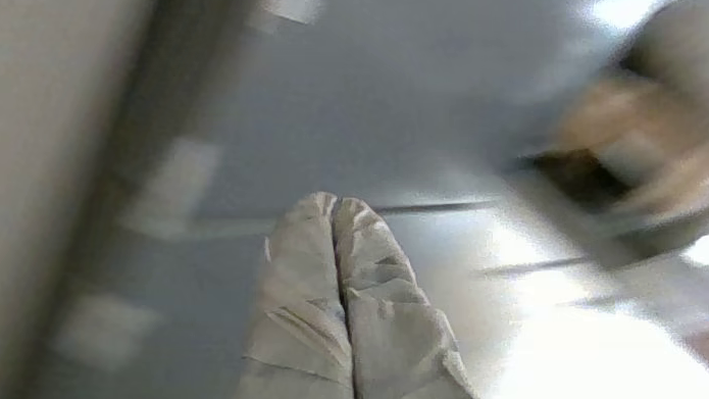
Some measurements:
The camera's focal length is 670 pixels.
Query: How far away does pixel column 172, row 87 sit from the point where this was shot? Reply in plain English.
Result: Seen from the camera, pixel column 172, row 87 lies at a depth of 50.9 cm.
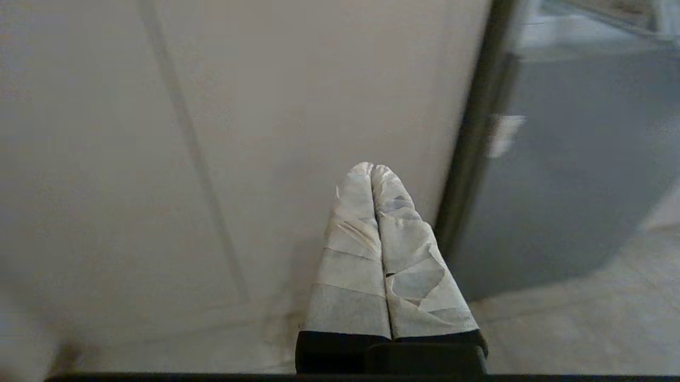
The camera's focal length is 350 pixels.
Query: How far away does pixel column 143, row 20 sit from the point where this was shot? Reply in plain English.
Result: Seen from the camera, pixel column 143, row 20 lies at a depth of 52.8 cm.
